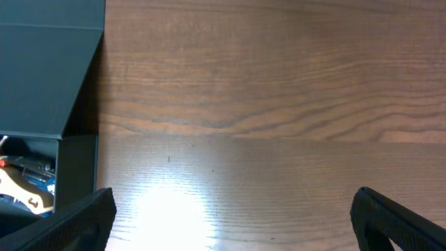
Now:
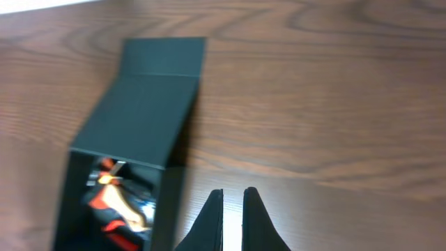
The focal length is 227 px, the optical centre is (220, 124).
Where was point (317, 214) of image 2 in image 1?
[236, 165]
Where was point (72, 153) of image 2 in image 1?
out of view
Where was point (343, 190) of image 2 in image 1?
[257, 140]
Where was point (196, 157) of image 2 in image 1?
[109, 122]
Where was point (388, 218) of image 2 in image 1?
[294, 159]
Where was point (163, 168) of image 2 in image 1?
[61, 137]
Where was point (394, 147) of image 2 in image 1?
[299, 96]
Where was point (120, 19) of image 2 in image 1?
out of view
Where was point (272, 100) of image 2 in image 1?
[187, 55]
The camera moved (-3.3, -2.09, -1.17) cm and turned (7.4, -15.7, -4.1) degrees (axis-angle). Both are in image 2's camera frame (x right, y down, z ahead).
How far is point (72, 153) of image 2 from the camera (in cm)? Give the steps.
Match in image 1: out of view, so can't triangulate
Depth by eye ≈ 39.6 cm
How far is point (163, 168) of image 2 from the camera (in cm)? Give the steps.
Match in image 1: (61, 137)
Lens distortion: small
Without the rotation = (61, 137) rotated by (-7.4, 15.7, 4.1) degrees = (138, 155)
Disparity in x = 138 - 163 = -25 px
Pixels from centre = 138 - 220 = -82 px
Depth = (focal length · move right - pixels from centre · move ahead) / disparity = (227 · (-3.3) - (-82) · (-1.17)) / (-25) = (-749.1 - 95.94) / (-25) = -845.04 / (-25) = 33.8 cm
